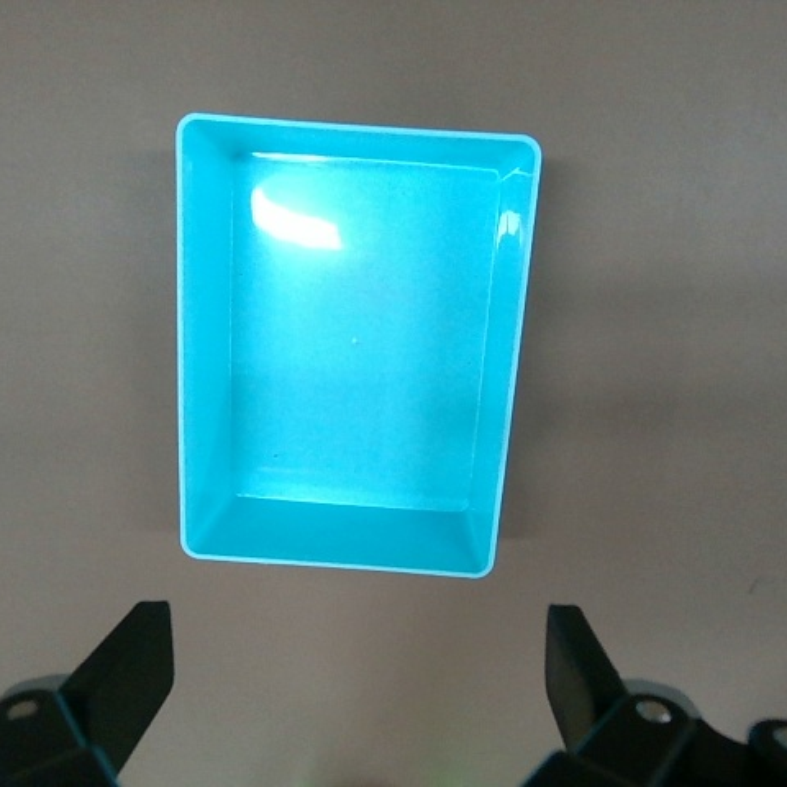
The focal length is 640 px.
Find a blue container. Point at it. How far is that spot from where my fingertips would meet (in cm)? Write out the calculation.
Where the fingertips would meet: at (358, 640), depth ≈ 16.4 cm
Blue container: at (354, 254), depth ≈ 53.2 cm
Ahead = object depth - fingertip depth = 53.2 - 16.4 = 36.8 cm
Right of the fingertips ≈ -2.6 cm
Down from the fingertips ≈ -18.4 cm
Total distance = √(ahead² + right² + down²) = √(36.8² + (-2.6)² + (-18.4)²) = 41.2 cm
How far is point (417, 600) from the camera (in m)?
0.612
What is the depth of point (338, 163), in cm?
51.6
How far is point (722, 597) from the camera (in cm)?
61.0
